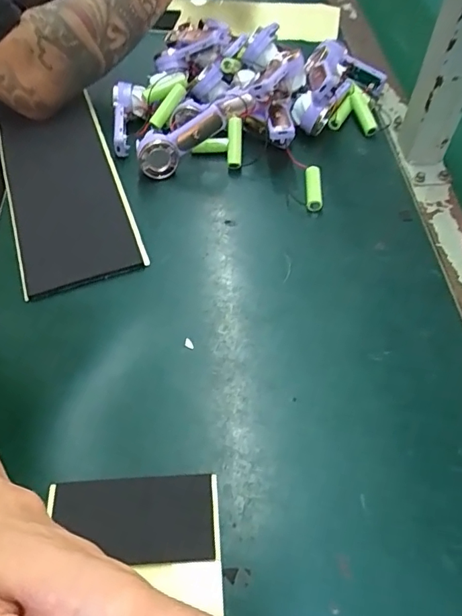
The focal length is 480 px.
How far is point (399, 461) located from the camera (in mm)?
321

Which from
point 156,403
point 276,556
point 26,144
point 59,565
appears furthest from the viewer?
point 26,144

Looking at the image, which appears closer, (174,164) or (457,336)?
(457,336)

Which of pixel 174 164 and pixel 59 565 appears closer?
pixel 59 565

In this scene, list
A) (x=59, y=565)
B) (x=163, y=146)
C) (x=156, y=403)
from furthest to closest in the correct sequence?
(x=163, y=146)
(x=156, y=403)
(x=59, y=565)

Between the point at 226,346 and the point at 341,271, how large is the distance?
0.121m

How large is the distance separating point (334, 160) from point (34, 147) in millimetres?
322

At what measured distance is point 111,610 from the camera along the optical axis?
0.496ft

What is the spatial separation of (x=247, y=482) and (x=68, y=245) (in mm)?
287

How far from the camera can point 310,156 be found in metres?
0.496

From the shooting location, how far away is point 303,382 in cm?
35.3

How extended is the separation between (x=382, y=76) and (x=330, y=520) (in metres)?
0.465

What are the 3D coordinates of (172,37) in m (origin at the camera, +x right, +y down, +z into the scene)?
(-0.072, -0.336, 0.594)

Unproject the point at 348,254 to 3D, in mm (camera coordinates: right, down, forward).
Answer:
(104, -47, 423)

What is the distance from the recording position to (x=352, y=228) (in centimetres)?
44.5

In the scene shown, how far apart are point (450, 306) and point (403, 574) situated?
207 millimetres

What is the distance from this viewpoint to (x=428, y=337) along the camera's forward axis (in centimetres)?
37.2

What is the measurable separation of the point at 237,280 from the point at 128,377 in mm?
123

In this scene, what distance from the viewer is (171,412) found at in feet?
1.128

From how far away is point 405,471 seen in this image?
12.47 inches

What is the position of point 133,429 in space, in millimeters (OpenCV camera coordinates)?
(-68, 85, 336)

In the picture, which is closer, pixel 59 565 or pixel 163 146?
pixel 59 565

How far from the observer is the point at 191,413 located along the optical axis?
0.343 m
